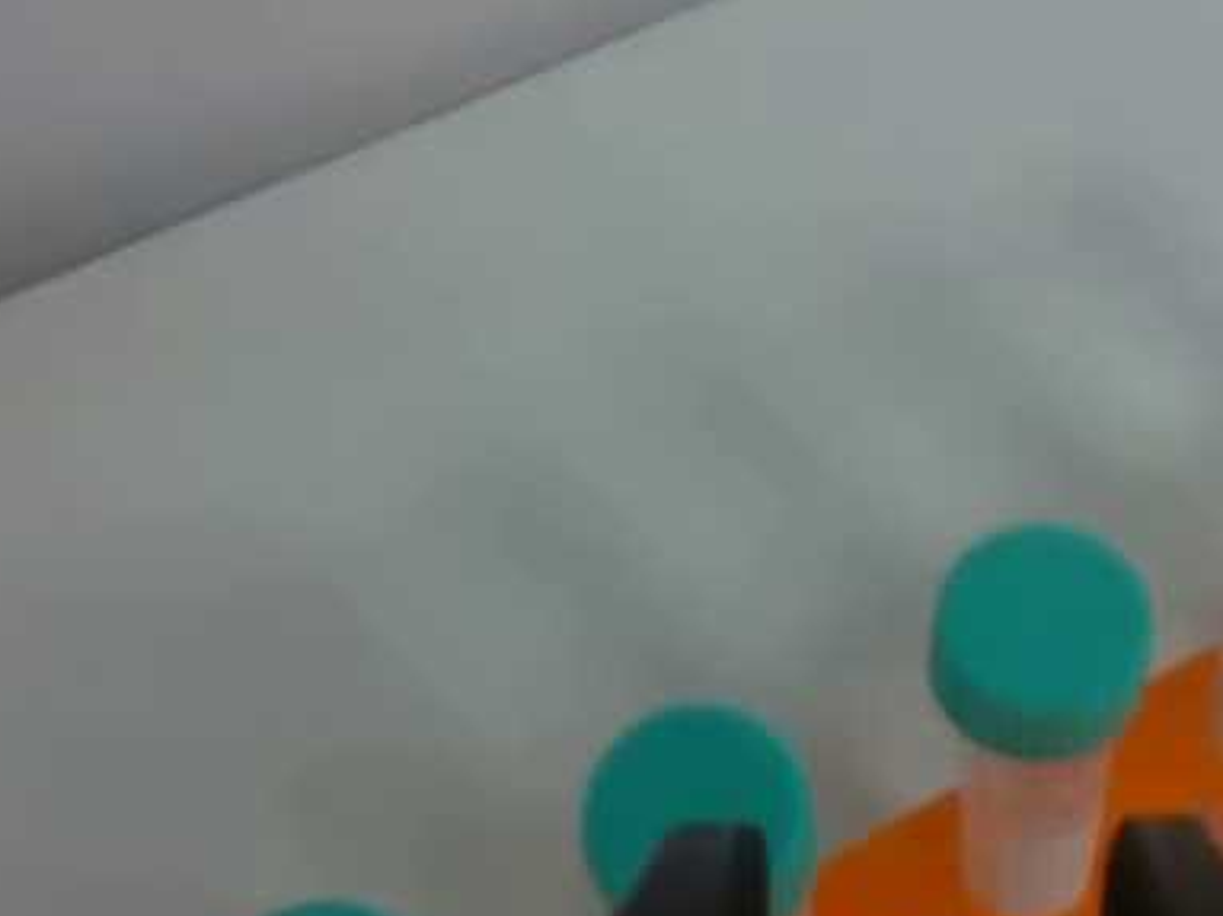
Planning a pinch grasp on the teal screw cap @ 1042,623: how wide is it? Report lengths in centimetres.

1.9

how far away is the teal screw cap @ 1042,623 from the camera in this shot
Report lengths in centimetres.

17.4

